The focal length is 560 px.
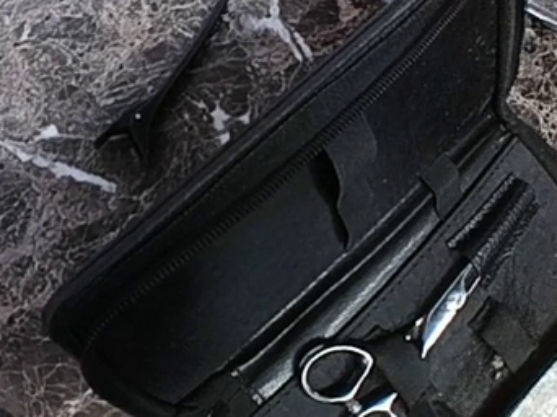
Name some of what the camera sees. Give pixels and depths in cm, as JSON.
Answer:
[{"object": "open black case", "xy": [232, 274], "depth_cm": 18.8}, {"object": "slim black clip", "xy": [176, 70], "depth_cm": 24.3}]

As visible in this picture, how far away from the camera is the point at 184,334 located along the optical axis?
0.623 ft

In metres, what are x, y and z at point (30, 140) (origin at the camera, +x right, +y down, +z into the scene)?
(-0.113, -0.030, 0.236)

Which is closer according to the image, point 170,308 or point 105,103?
point 170,308

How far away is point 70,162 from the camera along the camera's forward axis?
23.8 cm

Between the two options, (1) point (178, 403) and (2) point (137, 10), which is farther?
(2) point (137, 10)

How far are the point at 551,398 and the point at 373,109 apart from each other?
0.18 meters

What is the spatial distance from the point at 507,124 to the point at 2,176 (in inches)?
9.72

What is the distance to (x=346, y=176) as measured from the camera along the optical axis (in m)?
0.18

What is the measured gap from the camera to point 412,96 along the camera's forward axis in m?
0.20

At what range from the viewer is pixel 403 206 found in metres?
0.24

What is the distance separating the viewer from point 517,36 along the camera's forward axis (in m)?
0.23

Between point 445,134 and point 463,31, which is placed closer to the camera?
point 463,31

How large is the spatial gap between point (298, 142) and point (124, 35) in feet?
0.45

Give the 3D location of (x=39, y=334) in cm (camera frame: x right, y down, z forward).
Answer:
(-10.0, 5.6, 22.1)

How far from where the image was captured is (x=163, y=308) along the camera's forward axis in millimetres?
172

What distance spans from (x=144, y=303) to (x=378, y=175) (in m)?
0.10

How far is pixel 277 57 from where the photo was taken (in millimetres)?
266
